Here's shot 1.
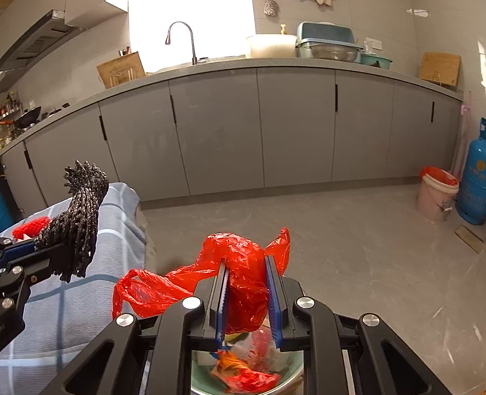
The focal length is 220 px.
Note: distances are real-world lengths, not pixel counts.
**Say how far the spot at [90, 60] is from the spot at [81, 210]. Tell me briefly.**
It's about 1913 mm.

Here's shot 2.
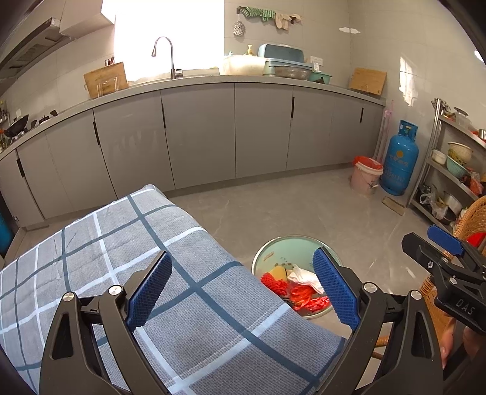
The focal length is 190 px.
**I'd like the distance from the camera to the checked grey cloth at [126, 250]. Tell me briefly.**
About 285 mm.

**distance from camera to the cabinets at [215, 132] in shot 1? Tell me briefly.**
About 1059 mm from the camera.

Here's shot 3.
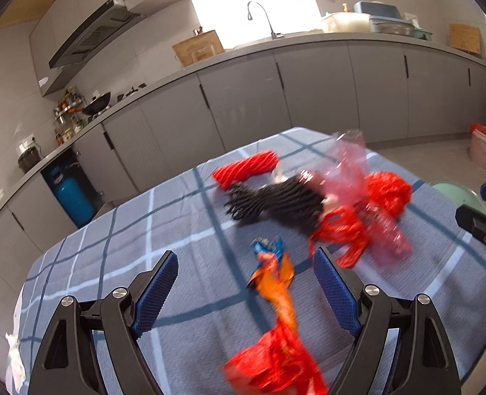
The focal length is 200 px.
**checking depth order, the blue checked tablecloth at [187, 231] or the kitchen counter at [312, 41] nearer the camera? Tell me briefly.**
The blue checked tablecloth, I think.

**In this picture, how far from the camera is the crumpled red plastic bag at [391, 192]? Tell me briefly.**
Approximately 167 mm.

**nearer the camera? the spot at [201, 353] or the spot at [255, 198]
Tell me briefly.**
Closer: the spot at [201, 353]

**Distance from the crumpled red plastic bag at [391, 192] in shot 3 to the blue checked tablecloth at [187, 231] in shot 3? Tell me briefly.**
The distance is about 255 mm.

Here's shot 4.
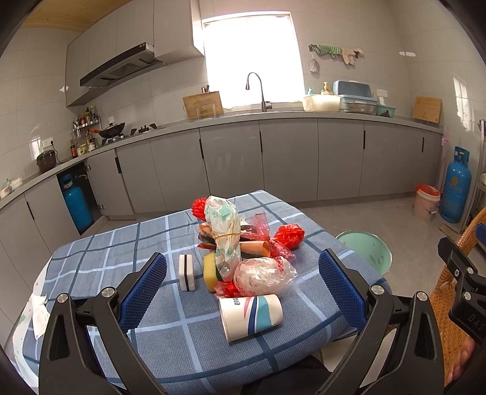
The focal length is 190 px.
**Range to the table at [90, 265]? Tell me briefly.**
The camera is 394 mm from the table at [90, 265].

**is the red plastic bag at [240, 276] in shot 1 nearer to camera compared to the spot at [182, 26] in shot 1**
yep

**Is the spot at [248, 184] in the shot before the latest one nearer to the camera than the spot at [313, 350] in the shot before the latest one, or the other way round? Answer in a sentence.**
The spot at [313, 350] in the shot before the latest one is nearer.

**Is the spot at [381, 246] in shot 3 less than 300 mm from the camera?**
yep

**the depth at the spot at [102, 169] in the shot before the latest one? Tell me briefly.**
Roughly 1385 mm.

